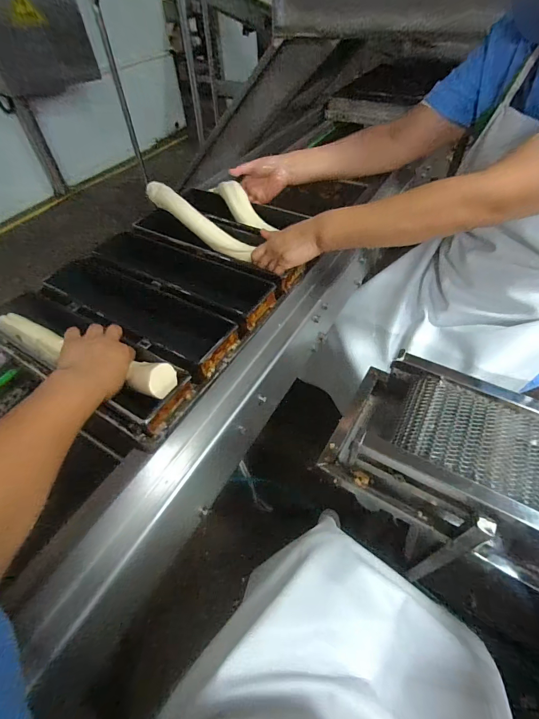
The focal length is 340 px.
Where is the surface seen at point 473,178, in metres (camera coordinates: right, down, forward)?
(0.292, -0.259, 0.490)

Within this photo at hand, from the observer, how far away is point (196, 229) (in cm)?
70.3

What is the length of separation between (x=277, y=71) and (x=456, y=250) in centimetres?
110.3

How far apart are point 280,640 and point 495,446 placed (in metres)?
0.40

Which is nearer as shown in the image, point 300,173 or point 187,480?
point 187,480

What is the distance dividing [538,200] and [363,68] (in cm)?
106.5

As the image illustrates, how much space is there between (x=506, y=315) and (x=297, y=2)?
4.078 ft

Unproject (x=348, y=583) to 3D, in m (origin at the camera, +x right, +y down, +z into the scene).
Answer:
(0.114, 0.325, 0.497)

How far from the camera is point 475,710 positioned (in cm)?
40.1

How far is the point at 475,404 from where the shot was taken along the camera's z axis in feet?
1.82

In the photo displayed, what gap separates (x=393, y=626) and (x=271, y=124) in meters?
1.68

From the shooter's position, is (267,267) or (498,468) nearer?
(498,468)

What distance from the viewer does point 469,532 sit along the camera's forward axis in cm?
49.7

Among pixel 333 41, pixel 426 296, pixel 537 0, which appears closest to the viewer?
pixel 537 0

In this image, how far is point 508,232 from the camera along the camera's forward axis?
643 mm

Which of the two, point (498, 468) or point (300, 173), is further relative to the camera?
point (300, 173)

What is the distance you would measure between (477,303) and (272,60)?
124.1 centimetres

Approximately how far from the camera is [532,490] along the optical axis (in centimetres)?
46.6

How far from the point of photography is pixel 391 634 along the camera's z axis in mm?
470

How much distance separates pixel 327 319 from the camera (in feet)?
2.79

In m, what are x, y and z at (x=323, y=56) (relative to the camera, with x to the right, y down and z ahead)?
(0.192, -1.082, 1.224)

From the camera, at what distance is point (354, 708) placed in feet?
1.24

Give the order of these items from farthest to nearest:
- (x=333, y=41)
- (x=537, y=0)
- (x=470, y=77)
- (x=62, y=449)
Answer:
(x=333, y=41), (x=470, y=77), (x=537, y=0), (x=62, y=449)
